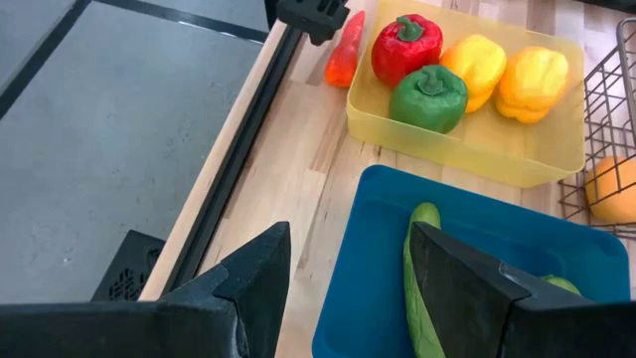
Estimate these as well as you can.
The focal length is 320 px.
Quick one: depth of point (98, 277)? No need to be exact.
Point (98, 277) is at a depth of 44 in.

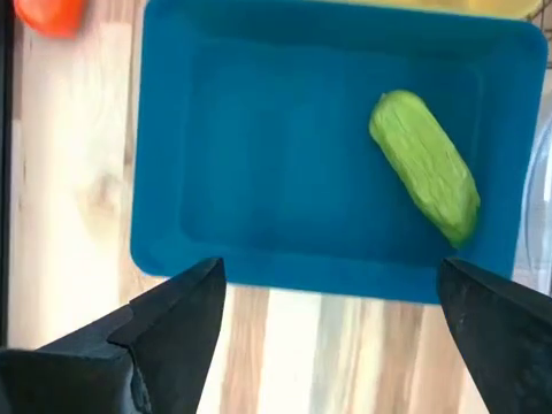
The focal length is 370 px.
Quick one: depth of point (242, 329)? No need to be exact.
Point (242, 329) is at a depth of 13 in.

